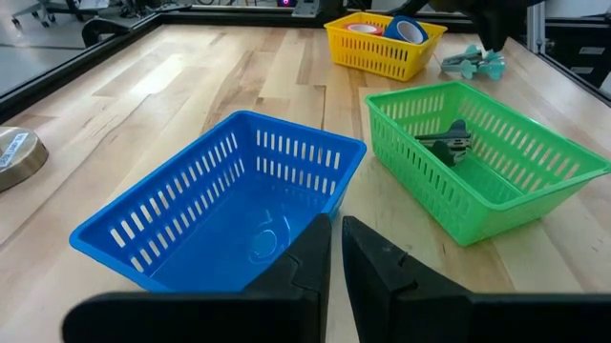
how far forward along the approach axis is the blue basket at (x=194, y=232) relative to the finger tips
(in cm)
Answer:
About 11.0 centimeters.
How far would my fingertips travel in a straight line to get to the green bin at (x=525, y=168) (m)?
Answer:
About 0.229 meters.
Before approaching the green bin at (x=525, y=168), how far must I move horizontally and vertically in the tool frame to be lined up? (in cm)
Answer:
Right: 17.2 centimeters, then down: 2.7 centimeters.
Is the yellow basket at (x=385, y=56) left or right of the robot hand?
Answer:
Right.
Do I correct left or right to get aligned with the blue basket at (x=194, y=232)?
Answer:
Left.
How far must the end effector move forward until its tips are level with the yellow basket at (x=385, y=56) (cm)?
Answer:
About 38.5 centimeters.
